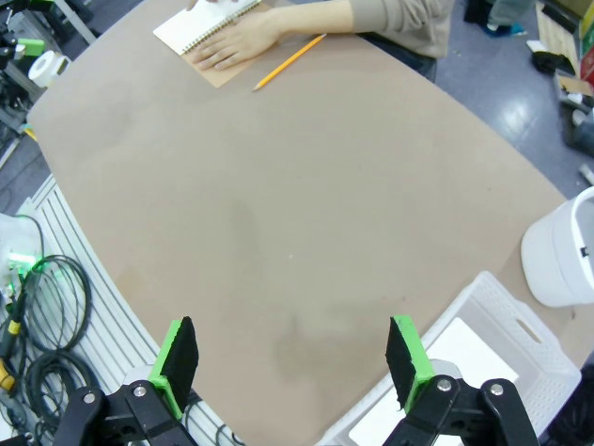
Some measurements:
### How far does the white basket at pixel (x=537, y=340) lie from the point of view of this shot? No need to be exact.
34 cm

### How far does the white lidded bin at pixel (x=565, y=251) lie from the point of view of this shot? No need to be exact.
30 cm

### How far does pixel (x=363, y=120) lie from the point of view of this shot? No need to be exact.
50 cm

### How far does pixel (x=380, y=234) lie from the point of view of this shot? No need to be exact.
45 cm

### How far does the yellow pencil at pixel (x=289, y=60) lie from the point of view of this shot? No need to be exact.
55 cm

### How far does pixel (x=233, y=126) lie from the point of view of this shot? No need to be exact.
53 cm

